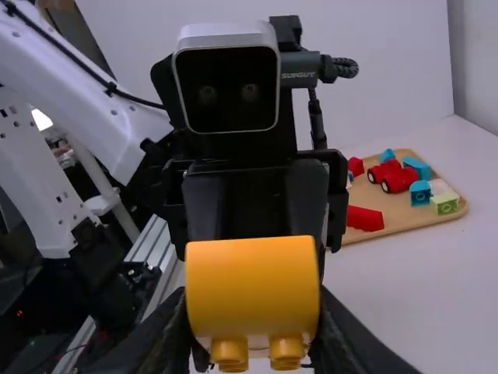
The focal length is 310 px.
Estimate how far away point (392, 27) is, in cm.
66.7
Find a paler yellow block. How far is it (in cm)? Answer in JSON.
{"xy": [253, 288], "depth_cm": 7.3}
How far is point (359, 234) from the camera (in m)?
0.499
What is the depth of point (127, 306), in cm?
44.0
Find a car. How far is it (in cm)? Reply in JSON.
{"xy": [376, 174], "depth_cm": 59.4}
